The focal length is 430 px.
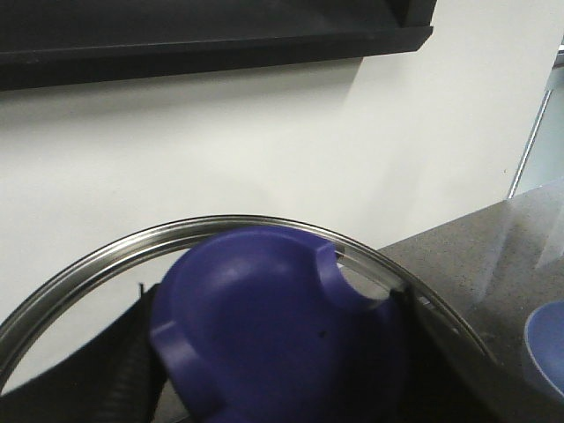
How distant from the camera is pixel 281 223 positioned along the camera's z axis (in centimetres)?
20.0

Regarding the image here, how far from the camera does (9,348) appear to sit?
0.464ft

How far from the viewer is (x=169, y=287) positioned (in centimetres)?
10.2

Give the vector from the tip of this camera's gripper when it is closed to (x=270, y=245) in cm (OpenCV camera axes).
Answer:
(-0.3, -1.9, 0.4)

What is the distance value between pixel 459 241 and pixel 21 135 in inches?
23.25

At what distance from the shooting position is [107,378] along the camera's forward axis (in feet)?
0.231

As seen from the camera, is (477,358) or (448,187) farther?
(448,187)

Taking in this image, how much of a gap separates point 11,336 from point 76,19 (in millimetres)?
180

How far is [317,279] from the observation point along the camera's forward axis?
4.45 inches

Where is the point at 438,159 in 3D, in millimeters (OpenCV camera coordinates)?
(219, -48, 613)

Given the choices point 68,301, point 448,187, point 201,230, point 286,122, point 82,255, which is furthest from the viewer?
point 448,187

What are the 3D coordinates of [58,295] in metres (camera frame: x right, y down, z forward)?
(-0.081, 0.037, 0.158)

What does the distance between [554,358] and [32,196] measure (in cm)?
49.6

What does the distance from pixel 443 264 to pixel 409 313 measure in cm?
56.1

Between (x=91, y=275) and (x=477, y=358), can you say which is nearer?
(x=477, y=358)

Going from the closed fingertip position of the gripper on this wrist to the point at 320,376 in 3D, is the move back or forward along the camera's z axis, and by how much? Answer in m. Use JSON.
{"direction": "back", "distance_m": 0.019}

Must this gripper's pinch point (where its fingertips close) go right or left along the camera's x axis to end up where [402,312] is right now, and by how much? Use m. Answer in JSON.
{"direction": "right", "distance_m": 0.028}

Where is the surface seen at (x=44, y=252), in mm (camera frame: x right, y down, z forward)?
(-192, 47, 353)

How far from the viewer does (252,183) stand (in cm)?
44.5

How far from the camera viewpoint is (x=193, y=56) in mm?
286

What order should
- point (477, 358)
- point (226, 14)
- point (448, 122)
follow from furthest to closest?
point (448, 122), point (226, 14), point (477, 358)

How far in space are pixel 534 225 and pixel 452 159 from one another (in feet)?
0.691

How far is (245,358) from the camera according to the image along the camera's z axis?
9.9 cm

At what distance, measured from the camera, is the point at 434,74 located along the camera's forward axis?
52.5 centimetres

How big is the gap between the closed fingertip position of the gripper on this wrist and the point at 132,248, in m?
0.087

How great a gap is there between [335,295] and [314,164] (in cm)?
37.8

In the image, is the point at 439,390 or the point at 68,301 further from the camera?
the point at 68,301
